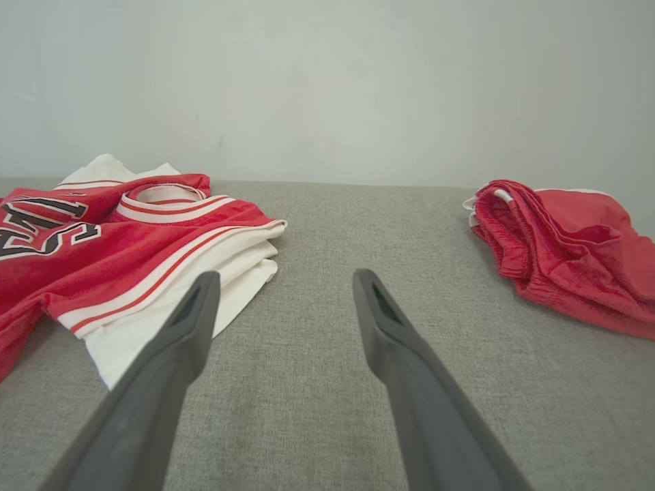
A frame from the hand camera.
How far does the spot at pixel 260,434 lie from the point of view of this shot? 0.158 m
Of the two, the spot at pixel 460,273 and the spot at pixel 221,65, which one is farther back? the spot at pixel 221,65
Find the distance between the spot at pixel 168,345 and the camera. 0.082 m
Report the depth value at the spot at pixel 558,318. 0.232 m
